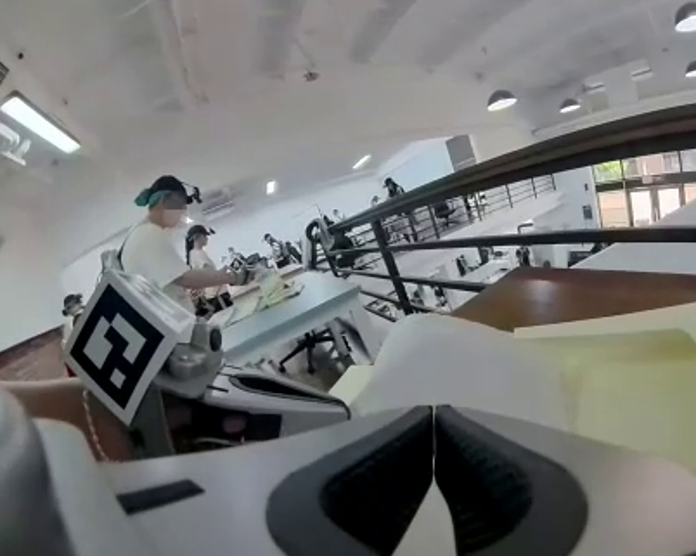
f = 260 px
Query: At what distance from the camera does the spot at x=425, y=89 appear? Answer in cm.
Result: The spot at x=425, y=89 sits about 373.8cm away.
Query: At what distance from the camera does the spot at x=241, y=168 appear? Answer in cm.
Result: The spot at x=241, y=168 sits about 375.0cm away.
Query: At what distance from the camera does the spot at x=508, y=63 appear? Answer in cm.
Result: The spot at x=508, y=63 sits about 330.8cm away.
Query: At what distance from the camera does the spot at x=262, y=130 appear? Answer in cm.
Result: The spot at x=262, y=130 sits about 357.6cm away.
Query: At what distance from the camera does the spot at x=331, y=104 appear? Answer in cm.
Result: The spot at x=331, y=104 sits about 361.3cm away.
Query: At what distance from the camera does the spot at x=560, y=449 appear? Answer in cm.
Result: The spot at x=560, y=449 sits about 4.8cm away.
